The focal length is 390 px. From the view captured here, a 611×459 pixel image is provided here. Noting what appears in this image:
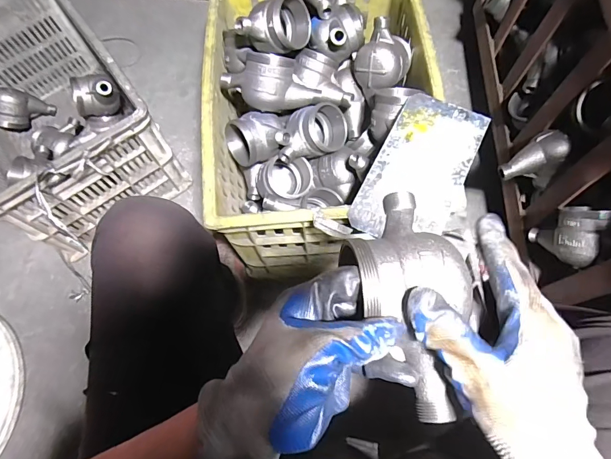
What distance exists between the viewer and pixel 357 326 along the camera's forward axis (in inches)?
8.99

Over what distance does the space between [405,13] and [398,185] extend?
13.94 inches

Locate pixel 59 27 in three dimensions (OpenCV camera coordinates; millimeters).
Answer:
(-544, -446, 866)

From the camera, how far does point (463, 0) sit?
102.1 centimetres

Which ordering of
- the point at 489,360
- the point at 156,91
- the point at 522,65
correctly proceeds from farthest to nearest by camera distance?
1. the point at 156,91
2. the point at 522,65
3. the point at 489,360

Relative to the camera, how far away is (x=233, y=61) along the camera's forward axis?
0.682m

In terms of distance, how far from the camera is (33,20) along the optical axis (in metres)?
0.828

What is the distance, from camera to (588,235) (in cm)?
52.0

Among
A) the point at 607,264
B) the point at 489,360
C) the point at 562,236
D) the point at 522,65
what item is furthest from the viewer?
the point at 522,65

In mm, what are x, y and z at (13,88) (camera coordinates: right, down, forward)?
(-659, -318, 884)

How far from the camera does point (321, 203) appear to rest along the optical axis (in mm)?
651

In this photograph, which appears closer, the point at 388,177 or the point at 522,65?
the point at 388,177

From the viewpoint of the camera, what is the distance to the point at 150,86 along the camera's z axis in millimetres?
987

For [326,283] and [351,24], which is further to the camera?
[351,24]

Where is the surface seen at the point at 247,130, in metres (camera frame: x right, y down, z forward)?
(-0.093, -0.158, 0.622)

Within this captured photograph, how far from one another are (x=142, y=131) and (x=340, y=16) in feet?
1.250

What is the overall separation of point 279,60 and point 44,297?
66.5 cm

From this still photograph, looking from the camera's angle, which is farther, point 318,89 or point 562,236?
point 318,89

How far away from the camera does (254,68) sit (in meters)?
0.593

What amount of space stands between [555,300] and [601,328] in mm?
217

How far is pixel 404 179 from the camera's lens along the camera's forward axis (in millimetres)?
533

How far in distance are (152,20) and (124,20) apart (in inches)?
2.83

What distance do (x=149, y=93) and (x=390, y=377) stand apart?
947 millimetres
